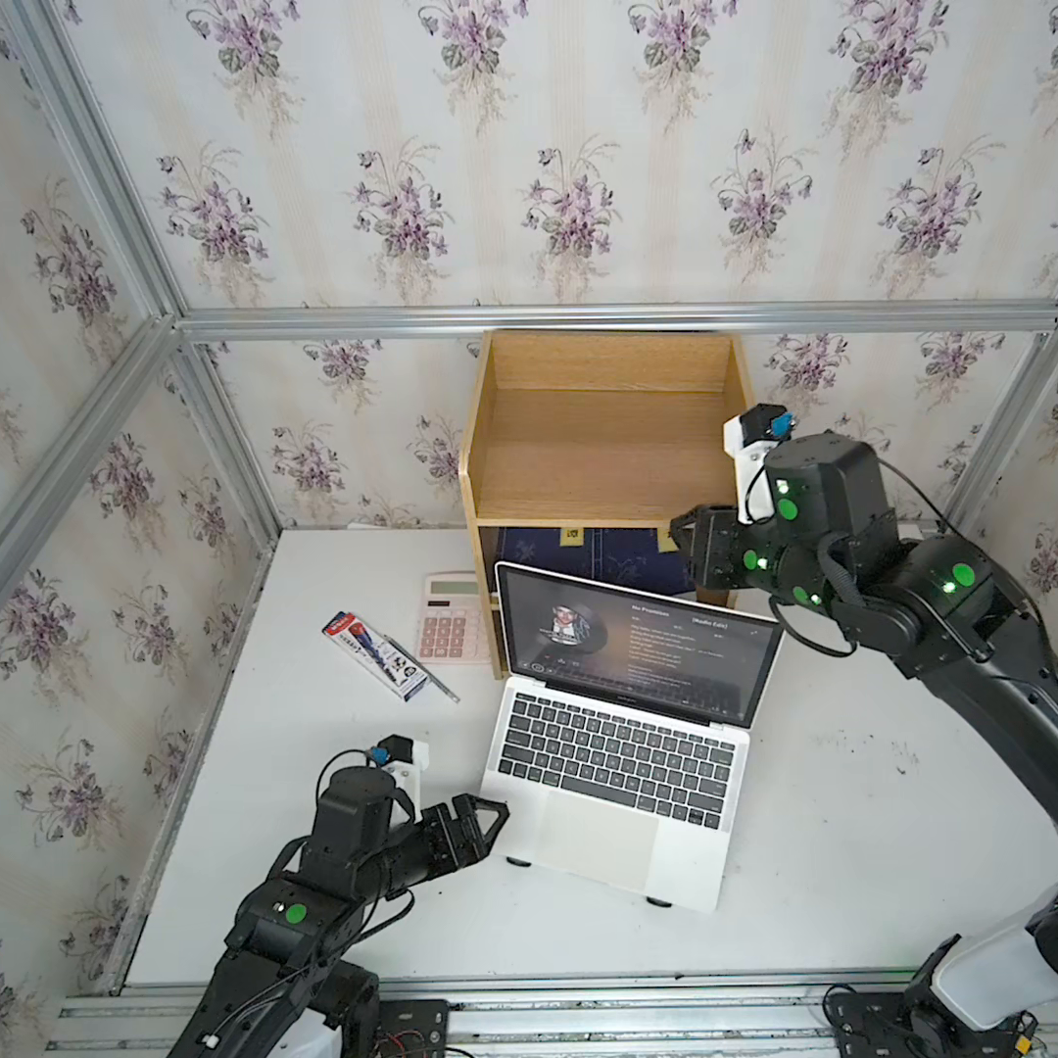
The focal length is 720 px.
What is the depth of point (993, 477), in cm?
116.8
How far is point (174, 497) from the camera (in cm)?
99.7
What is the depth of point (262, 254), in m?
0.917
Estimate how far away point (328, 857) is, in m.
0.597
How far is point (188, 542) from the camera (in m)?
1.039
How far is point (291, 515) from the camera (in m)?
1.243
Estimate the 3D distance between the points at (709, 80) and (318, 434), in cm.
73.0
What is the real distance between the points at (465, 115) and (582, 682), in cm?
67.2
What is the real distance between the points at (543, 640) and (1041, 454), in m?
0.803
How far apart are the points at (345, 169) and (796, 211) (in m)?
0.552
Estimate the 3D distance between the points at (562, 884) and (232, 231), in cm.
90.0
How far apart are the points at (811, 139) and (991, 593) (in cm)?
66.5
